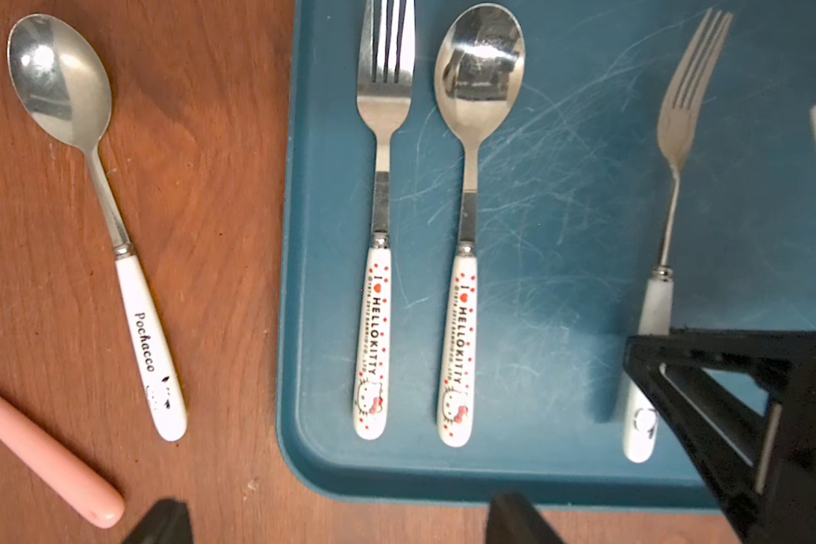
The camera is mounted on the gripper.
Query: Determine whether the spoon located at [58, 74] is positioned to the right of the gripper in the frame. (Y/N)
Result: N
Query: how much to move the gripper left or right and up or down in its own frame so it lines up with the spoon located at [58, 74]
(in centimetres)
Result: Move 11.1 cm left and 4.7 cm up.
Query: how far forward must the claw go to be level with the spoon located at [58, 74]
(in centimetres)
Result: The spoon located at [58, 74] is 13.2 cm ahead.
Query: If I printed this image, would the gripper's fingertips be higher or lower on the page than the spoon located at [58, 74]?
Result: In the image, the gripper's fingertips appear lower than the spoon located at [58, 74].
